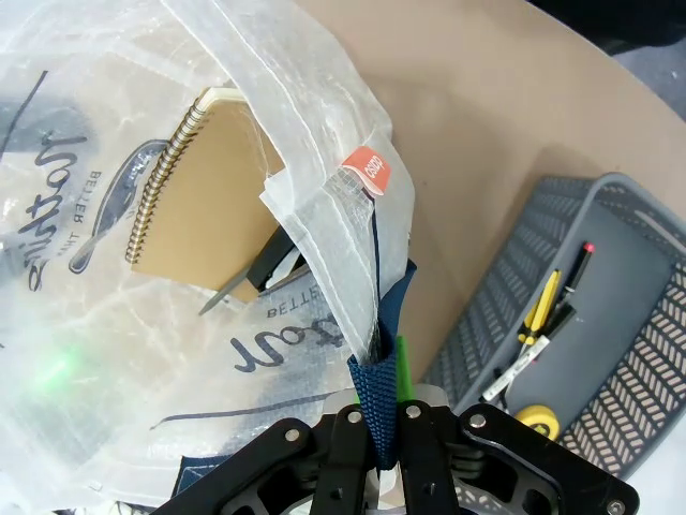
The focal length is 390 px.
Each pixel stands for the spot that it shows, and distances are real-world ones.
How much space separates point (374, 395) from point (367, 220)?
0.049m

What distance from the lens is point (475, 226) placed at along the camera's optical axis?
0.352 metres

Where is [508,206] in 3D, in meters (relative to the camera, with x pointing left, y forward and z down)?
(-0.161, 0.340, -0.059)

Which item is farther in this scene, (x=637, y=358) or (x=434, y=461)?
(x=637, y=358)

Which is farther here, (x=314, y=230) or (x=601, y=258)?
(x=601, y=258)

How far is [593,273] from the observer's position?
33.8cm

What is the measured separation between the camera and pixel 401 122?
33.9 centimetres

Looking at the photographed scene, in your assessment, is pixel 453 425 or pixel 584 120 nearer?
pixel 453 425

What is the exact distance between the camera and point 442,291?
0.374 meters

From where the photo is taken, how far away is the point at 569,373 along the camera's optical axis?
37.0cm

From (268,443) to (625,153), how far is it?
400mm

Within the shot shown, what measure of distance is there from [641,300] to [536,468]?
0.387 meters

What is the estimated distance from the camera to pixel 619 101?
11.31 inches

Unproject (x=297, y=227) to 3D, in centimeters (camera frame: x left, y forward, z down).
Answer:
(1.0, 9.6, -1.0)

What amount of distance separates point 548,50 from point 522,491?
0.370 meters

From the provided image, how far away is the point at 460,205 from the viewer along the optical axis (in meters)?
0.349

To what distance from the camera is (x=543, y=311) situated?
1.092 ft

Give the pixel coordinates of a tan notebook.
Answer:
(209, 193)
